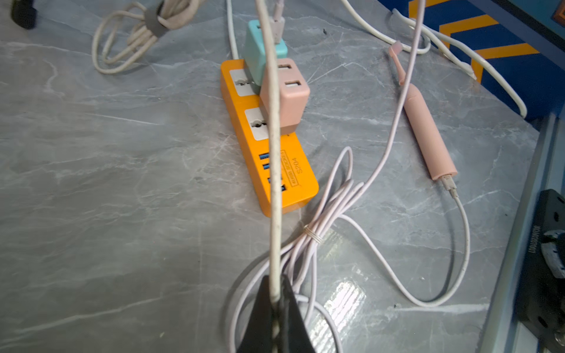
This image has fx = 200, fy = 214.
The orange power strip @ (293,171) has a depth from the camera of 177 mm.
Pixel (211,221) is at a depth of 175 mm.
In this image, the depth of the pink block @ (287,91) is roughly 148 mm.
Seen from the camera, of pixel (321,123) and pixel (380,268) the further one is pixel (321,123).
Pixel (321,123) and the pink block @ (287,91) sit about 110 mm from each other.
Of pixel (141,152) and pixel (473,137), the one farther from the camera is pixel (473,137).
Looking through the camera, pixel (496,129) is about 320 mm away.
